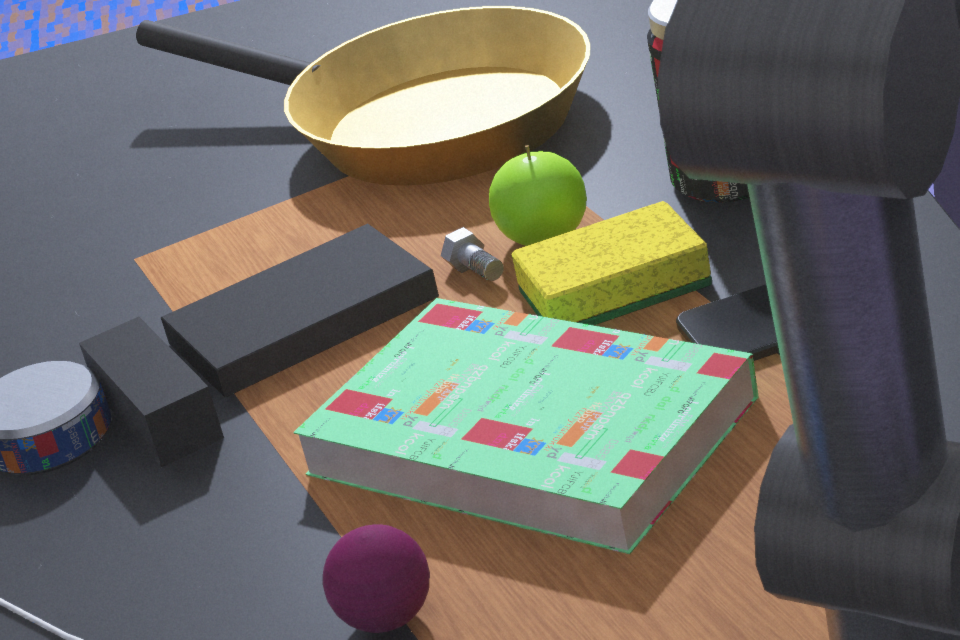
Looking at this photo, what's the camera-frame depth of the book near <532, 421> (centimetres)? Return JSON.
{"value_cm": 118}
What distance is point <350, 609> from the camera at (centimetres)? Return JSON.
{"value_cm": 107}
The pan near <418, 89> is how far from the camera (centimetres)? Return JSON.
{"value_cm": 167}
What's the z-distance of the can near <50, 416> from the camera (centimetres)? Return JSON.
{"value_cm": 128}
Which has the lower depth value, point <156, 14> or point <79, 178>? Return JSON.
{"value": "point <79, 178>"}
